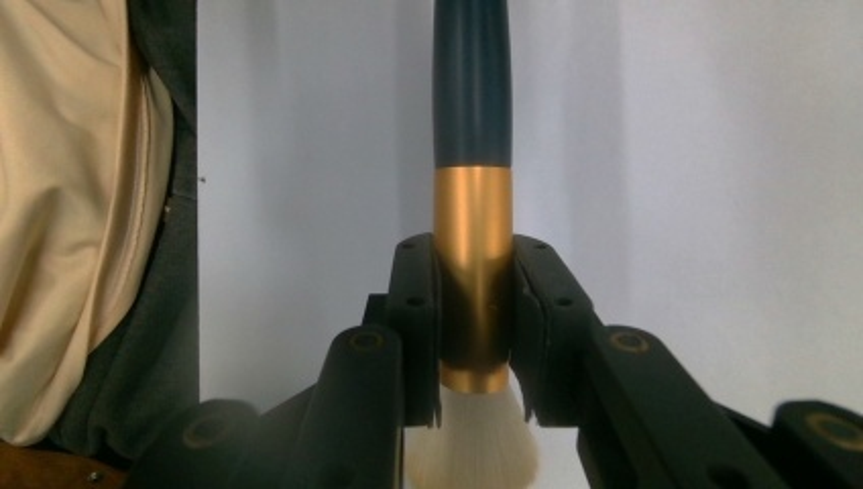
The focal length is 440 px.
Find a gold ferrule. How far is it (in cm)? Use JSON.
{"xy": [473, 276], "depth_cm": 7.8}
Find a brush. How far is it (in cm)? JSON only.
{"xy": [471, 153], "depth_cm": 7.3}
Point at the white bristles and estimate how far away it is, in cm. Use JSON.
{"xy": [473, 449], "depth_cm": 7.8}
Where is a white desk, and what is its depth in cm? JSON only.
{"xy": [711, 153], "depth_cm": 15.7}
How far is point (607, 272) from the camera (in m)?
0.161
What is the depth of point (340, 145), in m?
0.169
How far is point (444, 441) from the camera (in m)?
0.080
